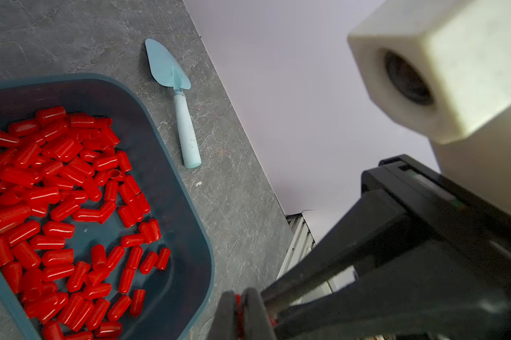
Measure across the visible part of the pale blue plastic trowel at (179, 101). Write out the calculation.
Actual size ≈ 19.0 cm
Opposite edges: (158, 42), (201, 162)
Size in pixels = √((201 - 158)² + (162 - 42)²) = 127 px
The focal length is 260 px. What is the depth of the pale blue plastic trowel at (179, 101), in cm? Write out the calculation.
Depth = focal length × actual size / size in pixels = 260 × 19.0 / 127 = 38.9 cm
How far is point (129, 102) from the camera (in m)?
0.269
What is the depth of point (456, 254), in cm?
7.5
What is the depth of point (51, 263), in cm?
22.0
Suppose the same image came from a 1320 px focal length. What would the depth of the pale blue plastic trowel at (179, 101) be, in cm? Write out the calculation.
Depth = focal length × actual size / size in pixels = 1320 × 19.0 / 127 = 197.5 cm
